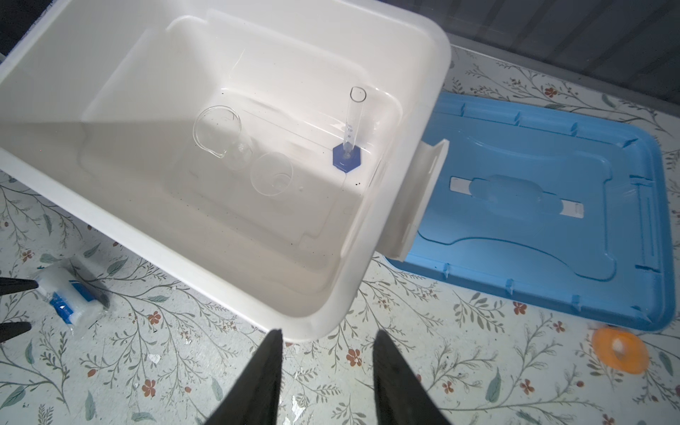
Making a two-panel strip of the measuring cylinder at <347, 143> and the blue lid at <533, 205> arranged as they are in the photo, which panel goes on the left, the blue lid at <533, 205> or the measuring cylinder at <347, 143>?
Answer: The measuring cylinder.
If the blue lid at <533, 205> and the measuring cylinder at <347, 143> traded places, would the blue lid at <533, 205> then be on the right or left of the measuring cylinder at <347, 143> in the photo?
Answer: Left.
